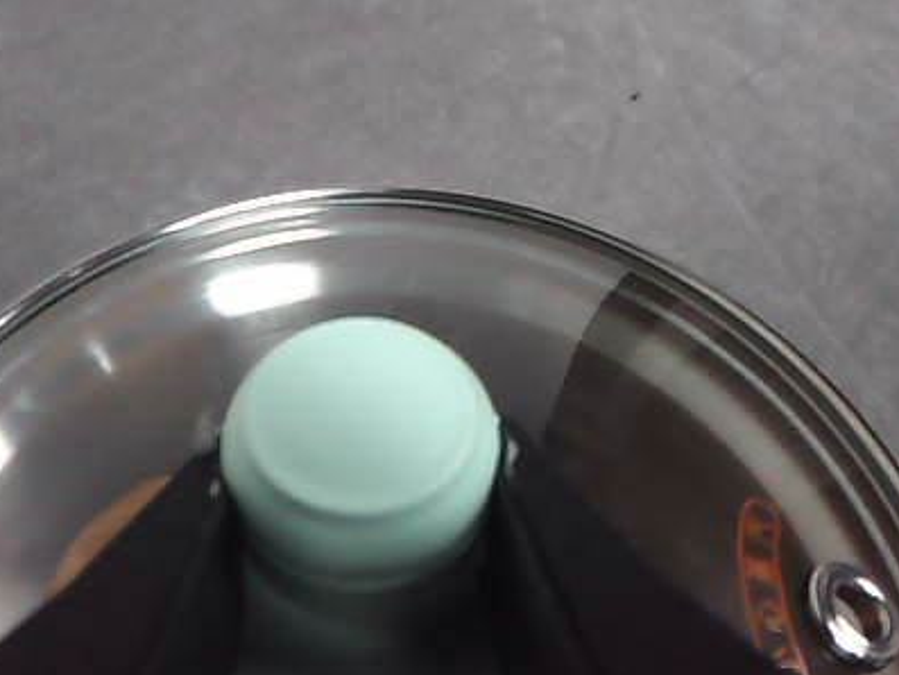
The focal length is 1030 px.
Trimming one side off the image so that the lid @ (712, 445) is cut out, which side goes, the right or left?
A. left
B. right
B
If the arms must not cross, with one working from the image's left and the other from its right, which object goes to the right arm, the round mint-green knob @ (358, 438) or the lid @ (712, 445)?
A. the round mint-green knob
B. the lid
B
